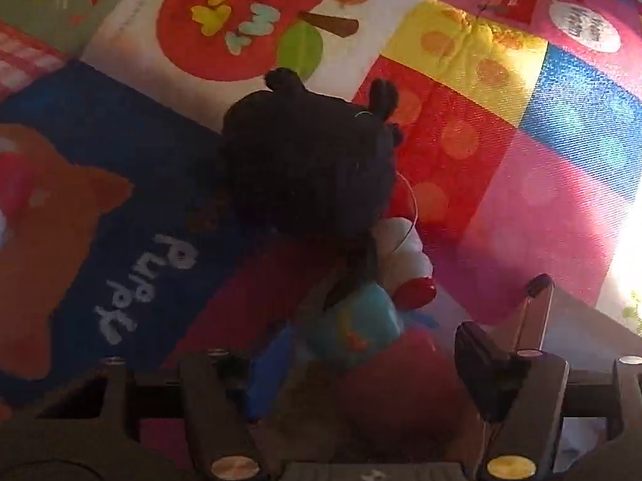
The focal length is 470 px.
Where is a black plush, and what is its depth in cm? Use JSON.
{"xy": [309, 162], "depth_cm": 20.4}
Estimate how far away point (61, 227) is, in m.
0.197
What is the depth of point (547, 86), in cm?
29.7
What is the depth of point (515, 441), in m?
0.062
